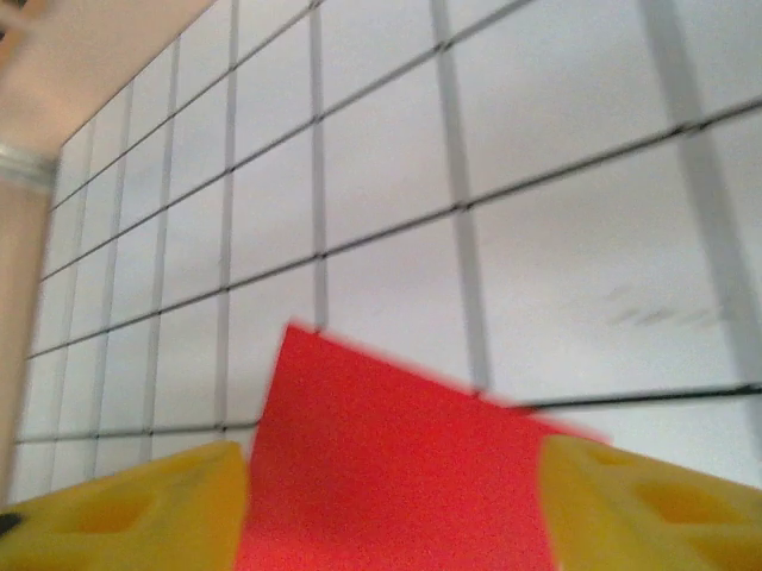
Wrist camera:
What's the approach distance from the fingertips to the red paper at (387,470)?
4.1in
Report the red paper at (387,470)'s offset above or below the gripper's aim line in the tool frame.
4.5in down
